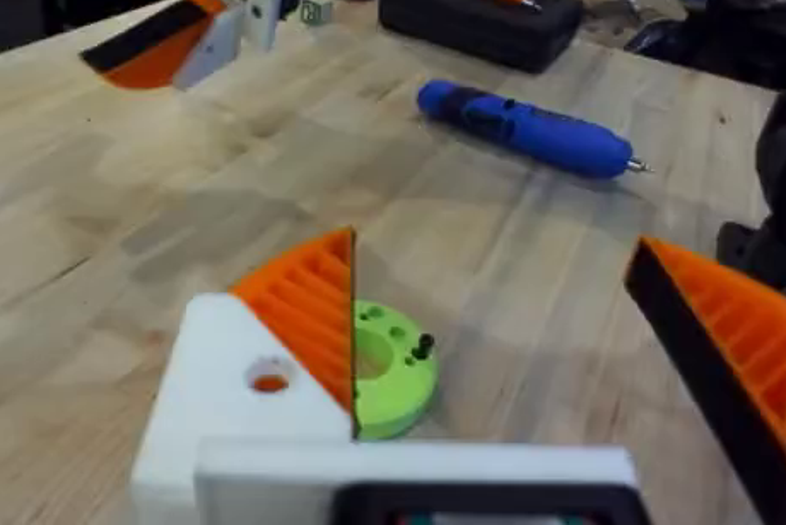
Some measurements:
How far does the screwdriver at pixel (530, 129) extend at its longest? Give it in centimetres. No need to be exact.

close to 23 cm

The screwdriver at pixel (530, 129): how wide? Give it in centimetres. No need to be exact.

Around 5 cm across.

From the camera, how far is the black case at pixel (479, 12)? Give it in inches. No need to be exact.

It's roughly 29 in from the lens.

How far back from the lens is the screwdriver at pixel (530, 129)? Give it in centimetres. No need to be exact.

Its depth is about 57 cm.

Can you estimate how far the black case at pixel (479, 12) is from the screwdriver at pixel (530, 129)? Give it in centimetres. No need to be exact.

Best guess: 24 cm.

